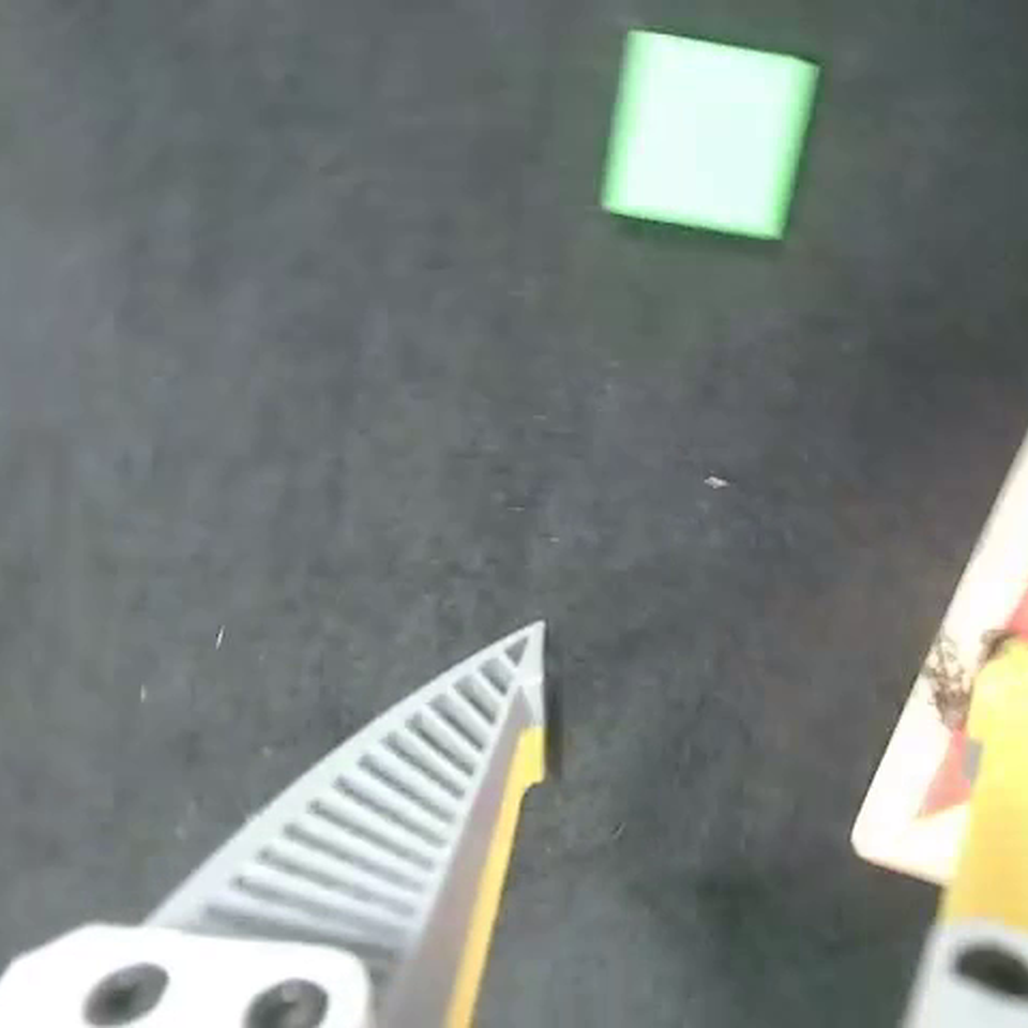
Q1. Taking depth into account, what's the distance between the tray at (949, 731) and the green square at (712, 133)? Round it.
A1. 6 inches

Q2. Would the green square at (712, 133) go between two walls 0.9 inches apart? (yes/no)
A2. No

Q3. From this vantage point, how far off is the green square at (712, 133)? Round it.
A3. 8 inches

Q4. What's the depth to the tray at (949, 731)? Round it.
A4. 9 inches

